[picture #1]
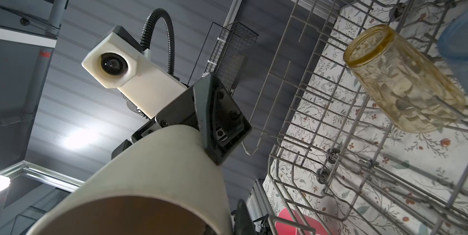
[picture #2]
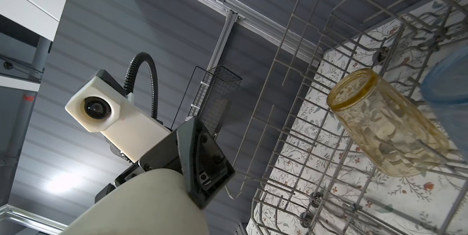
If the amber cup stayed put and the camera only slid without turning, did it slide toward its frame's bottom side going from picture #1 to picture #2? No
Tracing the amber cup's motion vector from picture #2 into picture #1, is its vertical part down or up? Up
